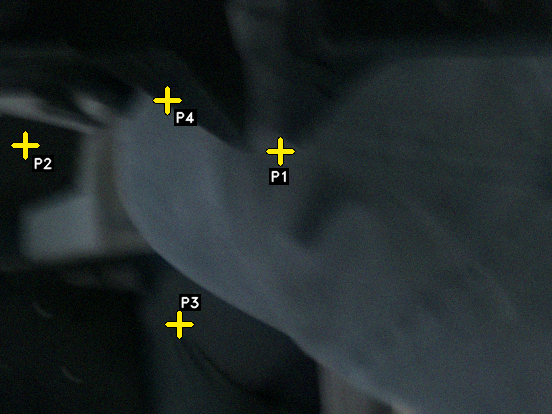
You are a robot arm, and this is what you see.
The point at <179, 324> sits 515 millimetres from the camera.
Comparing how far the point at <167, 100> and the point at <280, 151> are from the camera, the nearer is the point at <167, 100>.
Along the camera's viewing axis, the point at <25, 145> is 1265 millimetres out.
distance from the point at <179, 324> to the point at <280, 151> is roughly 451 millimetres
